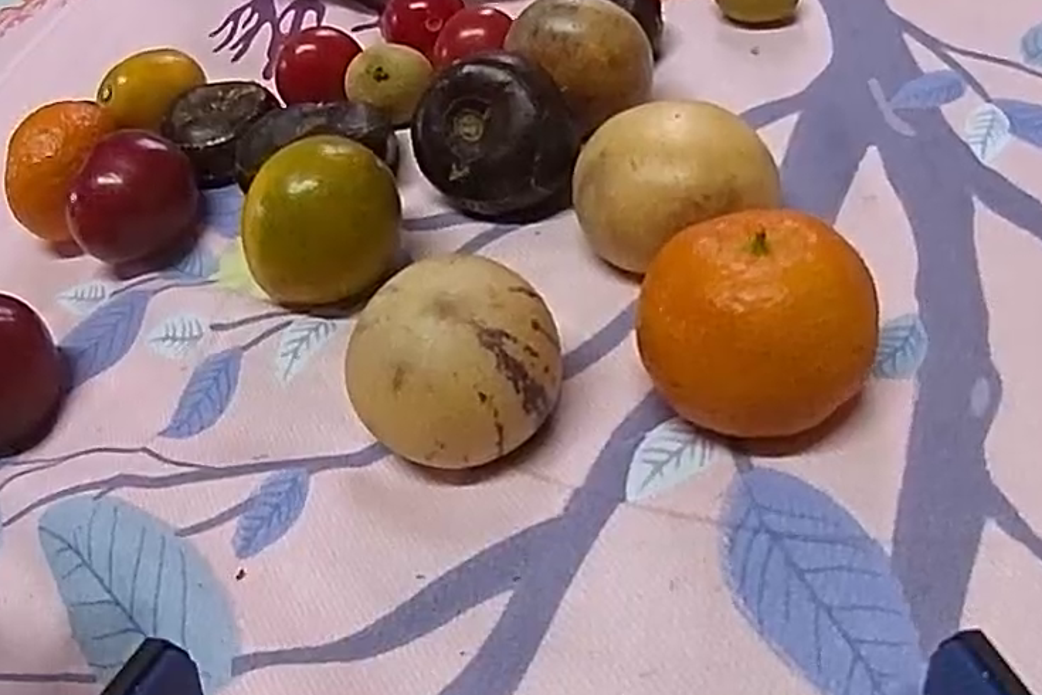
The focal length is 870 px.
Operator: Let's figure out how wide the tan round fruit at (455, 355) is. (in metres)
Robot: 0.039 meters
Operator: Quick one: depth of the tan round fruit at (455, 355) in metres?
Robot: 0.149 meters
